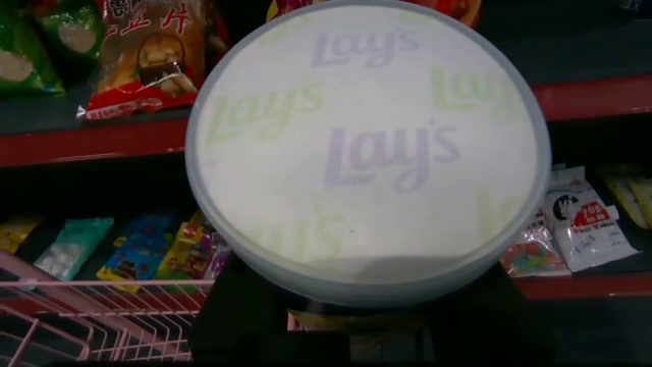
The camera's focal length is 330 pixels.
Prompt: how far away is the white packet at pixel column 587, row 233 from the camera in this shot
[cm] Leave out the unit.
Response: 66.0

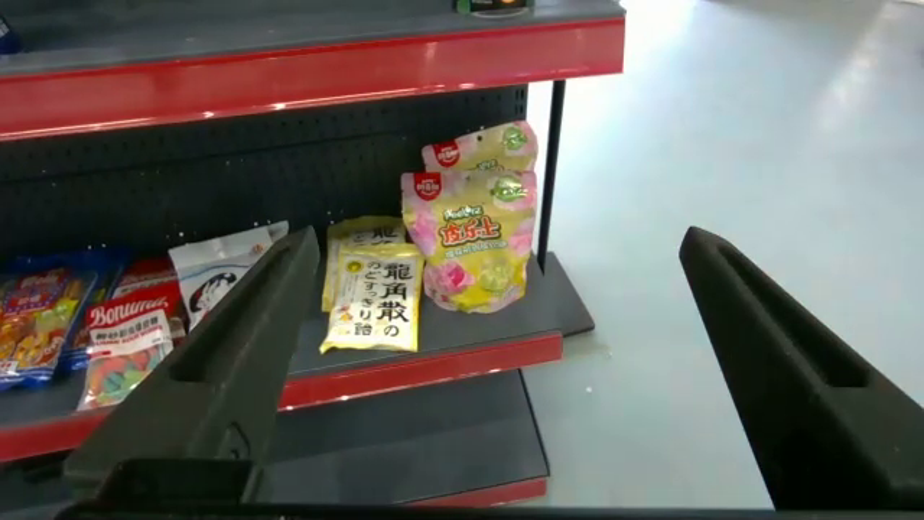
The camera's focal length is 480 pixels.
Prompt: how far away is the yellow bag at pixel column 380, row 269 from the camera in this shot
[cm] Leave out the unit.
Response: 72.0

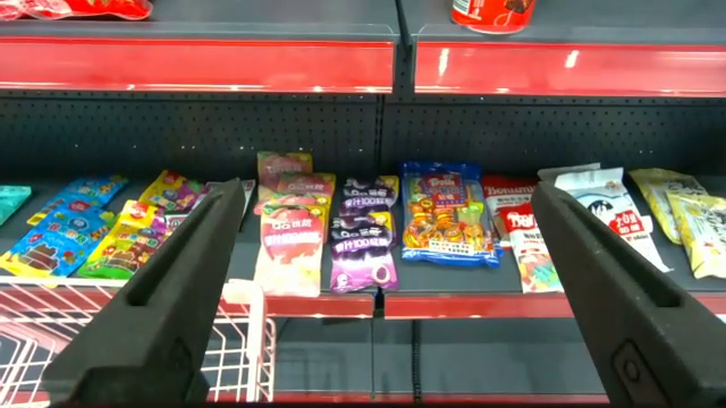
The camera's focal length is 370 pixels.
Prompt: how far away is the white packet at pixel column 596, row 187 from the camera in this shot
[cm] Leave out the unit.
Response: 69.6

